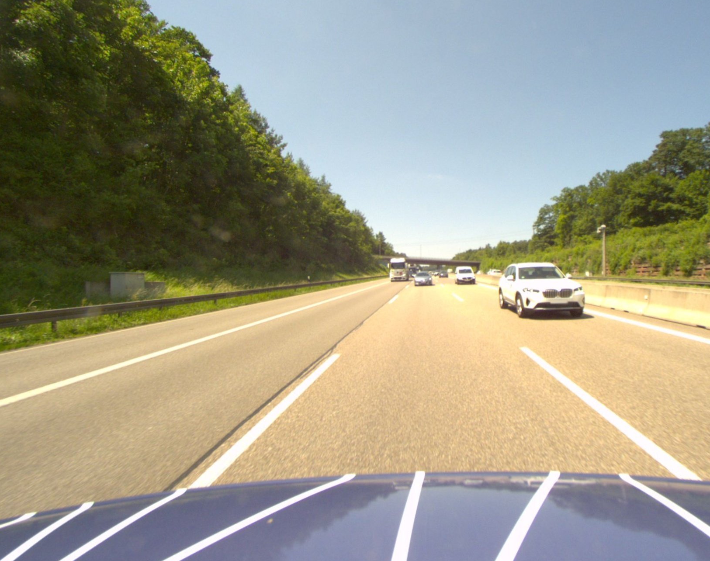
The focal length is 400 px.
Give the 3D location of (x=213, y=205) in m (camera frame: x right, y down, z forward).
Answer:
(-13.99, -7.76, 44.12)

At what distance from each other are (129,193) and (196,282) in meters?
7.28

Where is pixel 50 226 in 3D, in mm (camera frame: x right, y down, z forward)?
(-14188, -2588, 21847)

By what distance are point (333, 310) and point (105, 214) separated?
14.9 metres

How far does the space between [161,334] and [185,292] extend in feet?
30.1

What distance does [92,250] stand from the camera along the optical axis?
827 inches

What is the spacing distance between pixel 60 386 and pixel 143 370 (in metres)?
1.13

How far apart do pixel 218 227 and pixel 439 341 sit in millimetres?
30991

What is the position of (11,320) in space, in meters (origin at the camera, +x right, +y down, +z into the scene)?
(-9.71, 1.14, 13.48)

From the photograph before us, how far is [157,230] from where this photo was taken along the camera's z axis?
29202 millimetres

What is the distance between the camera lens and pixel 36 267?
17.4 meters

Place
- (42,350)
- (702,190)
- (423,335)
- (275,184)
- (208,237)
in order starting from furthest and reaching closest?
(702,190) > (275,184) > (208,237) > (42,350) > (423,335)

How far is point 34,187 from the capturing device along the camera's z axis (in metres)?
21.5

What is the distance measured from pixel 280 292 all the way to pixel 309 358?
1981 cm

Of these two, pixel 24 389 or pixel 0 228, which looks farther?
pixel 0 228

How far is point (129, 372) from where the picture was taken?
8052 mm

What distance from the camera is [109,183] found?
24980mm

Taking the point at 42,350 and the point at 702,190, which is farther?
the point at 702,190

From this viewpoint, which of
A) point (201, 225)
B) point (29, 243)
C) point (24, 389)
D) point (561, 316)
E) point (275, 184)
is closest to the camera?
point (24, 389)

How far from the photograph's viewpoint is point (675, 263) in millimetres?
40835

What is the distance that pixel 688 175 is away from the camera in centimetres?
6365

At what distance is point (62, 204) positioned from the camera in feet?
73.2

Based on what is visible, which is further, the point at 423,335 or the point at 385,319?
the point at 385,319
